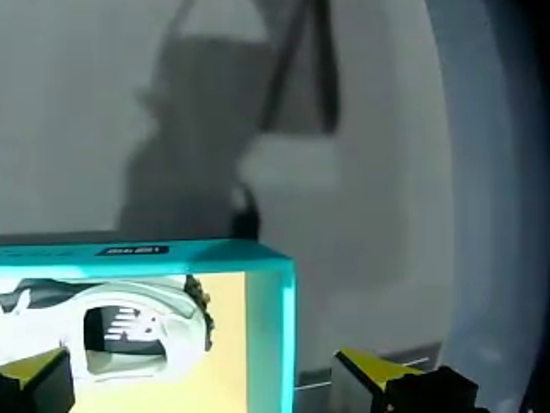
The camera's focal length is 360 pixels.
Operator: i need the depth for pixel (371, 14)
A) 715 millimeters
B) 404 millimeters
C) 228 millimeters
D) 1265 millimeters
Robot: B)
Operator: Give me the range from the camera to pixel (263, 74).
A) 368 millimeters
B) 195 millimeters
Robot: A)
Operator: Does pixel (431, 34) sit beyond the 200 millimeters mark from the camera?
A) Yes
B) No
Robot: A)
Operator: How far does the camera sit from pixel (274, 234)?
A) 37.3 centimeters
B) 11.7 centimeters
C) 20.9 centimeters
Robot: A)
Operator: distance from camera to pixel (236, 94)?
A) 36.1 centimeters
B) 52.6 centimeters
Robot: A)
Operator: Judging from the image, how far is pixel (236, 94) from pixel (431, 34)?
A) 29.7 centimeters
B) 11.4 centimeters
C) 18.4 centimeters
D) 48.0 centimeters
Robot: A)
